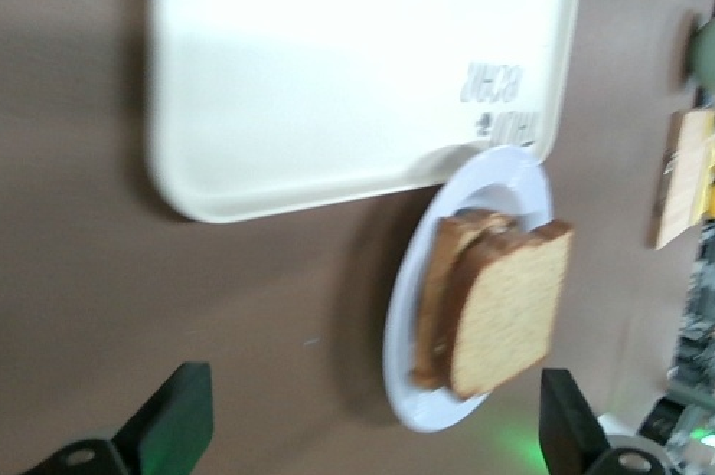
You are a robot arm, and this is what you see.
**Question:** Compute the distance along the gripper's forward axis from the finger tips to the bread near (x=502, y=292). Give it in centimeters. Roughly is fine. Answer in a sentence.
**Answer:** Counting only the direction the gripper points, the bread near (x=502, y=292) is ahead of the jaw tips by 19 centimeters.

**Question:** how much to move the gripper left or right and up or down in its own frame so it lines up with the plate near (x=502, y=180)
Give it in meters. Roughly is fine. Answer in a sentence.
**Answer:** The alignment correction needed for the plate near (x=502, y=180) in the gripper frame is 0.08 meters right and 0.05 meters up.

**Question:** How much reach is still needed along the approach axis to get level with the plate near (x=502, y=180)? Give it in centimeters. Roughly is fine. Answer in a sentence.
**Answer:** Along where the gripper points, the separation between its tips and the plate near (x=502, y=180) is 26 centimeters.

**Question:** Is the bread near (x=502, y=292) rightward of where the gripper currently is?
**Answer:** Yes

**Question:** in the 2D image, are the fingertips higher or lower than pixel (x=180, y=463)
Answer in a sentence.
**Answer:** The fingertips are higher in the 2D image.

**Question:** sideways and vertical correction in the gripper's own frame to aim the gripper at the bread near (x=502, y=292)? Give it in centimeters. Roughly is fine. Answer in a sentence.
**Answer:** In gripper coordinates, pointing the fingers straight at the bread near (x=502, y=292) calls for a shift of 7 centimeters right and 2 centimeters down.

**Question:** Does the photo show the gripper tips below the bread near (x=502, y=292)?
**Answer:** Yes.

